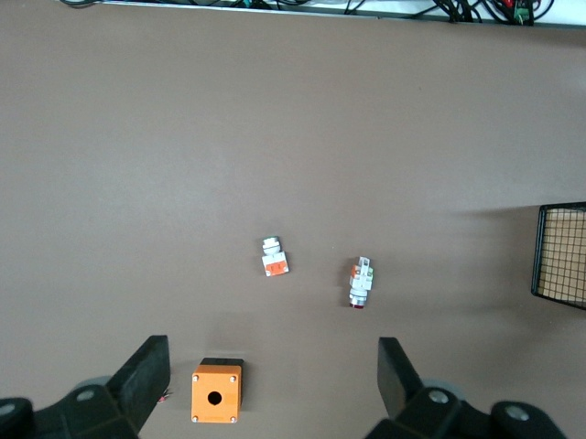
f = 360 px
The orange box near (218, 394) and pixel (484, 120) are 64.0 centimetres apart.
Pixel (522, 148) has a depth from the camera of 61.2 centimetres.
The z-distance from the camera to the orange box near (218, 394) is 56.0 centimetres.
